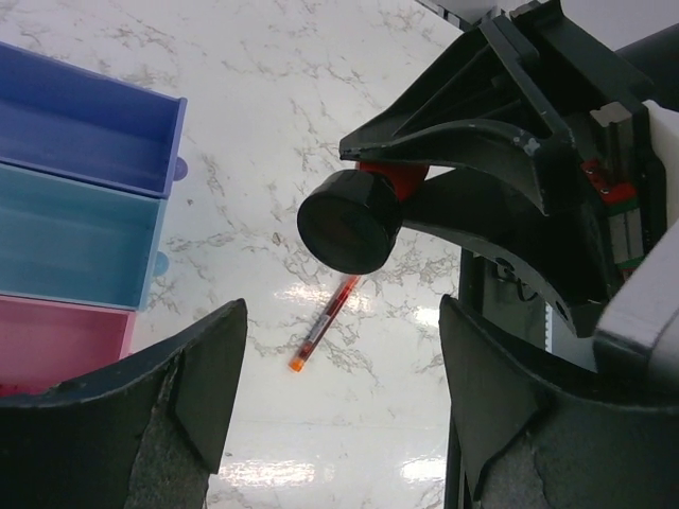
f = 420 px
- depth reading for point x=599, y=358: 7.5 cm.
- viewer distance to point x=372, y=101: 47.1 cm.
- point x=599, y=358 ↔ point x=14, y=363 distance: 34.2 cm.
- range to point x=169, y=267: 33.9 cm.
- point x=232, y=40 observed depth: 39.8 cm.
